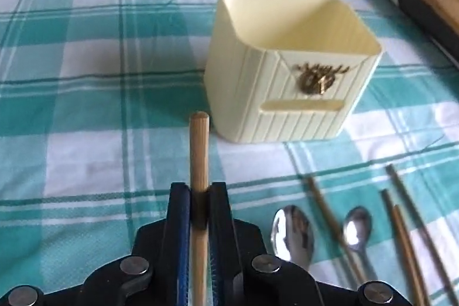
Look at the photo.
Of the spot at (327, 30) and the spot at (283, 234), the spot at (327, 30) is higher.
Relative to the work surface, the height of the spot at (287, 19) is 85 mm.
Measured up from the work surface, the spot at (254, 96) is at 70 mm.
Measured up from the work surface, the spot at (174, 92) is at 0 mm.
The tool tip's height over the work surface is 180 mm.
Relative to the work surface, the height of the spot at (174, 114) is 0 mm.
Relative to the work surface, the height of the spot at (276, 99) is 66 mm.
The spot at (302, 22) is 81 mm above the work surface.
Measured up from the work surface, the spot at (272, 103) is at 59 mm.
